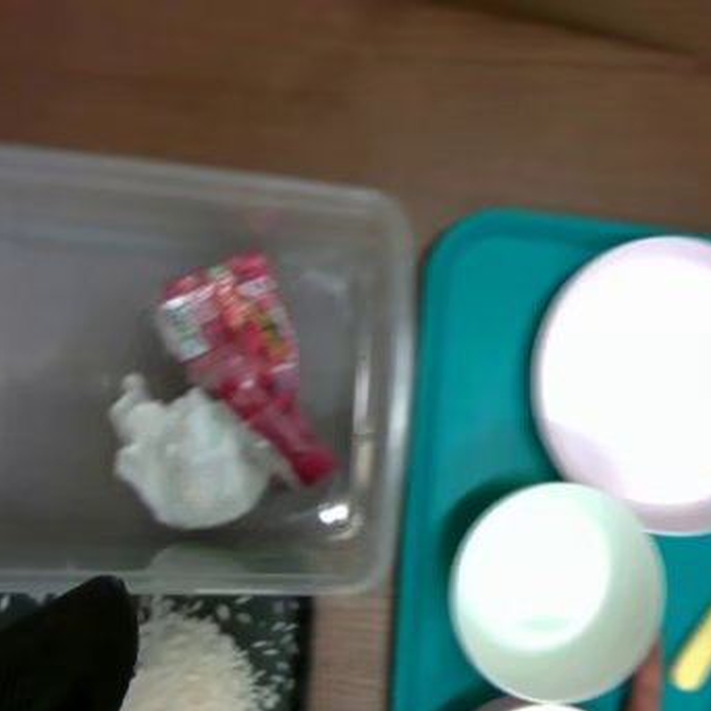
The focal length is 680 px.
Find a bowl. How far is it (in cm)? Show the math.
Location: (560, 591)
Endpoints: (557, 483), (557, 701)
Apparent size = 701 - 483 = 218 px
Physical size ~ 11.9 cm
Depth = focal length * physical size / apparent size = 680 * 11.9 / 218 = 37.1 cm
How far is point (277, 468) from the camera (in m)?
0.356
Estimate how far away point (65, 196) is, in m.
0.359
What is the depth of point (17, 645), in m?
0.070
